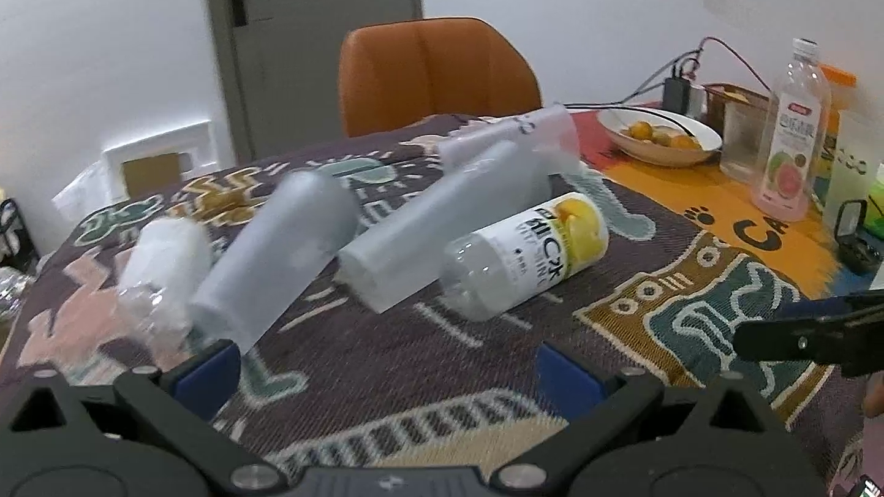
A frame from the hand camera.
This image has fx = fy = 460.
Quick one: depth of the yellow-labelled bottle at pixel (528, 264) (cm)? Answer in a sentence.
The yellow-labelled bottle at pixel (528, 264) lies at roughly 29.8 cm from the camera.
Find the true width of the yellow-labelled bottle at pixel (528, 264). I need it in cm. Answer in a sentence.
Measured across, the yellow-labelled bottle at pixel (528, 264) comes to 5.9 cm.
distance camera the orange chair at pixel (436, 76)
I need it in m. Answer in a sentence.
Along the camera's viewing axis, the orange chair at pixel (436, 76) is 0.954 m out.
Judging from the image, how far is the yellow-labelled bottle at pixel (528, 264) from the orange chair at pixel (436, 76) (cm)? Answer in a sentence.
The orange chair at pixel (436, 76) lies at a distance from the yellow-labelled bottle at pixel (528, 264) of about 75.1 cm.
